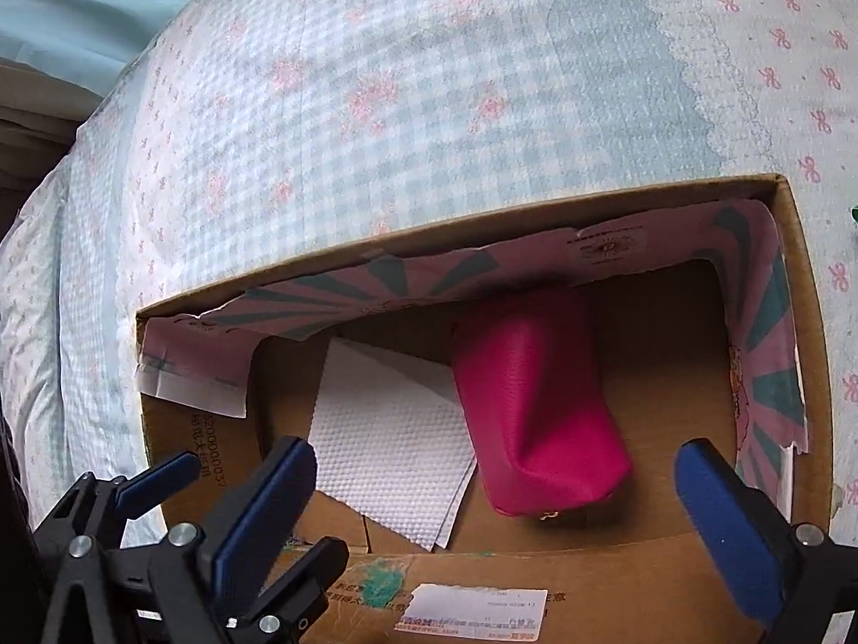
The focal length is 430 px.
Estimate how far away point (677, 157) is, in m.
0.202
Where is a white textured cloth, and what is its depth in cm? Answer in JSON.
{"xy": [387, 444], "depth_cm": 23.7}
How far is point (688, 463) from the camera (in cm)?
10.3
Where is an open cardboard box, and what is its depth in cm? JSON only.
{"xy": [561, 638], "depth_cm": 13.4}
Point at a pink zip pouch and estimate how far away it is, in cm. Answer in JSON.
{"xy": [533, 402], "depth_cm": 17.0}
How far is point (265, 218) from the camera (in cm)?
28.1
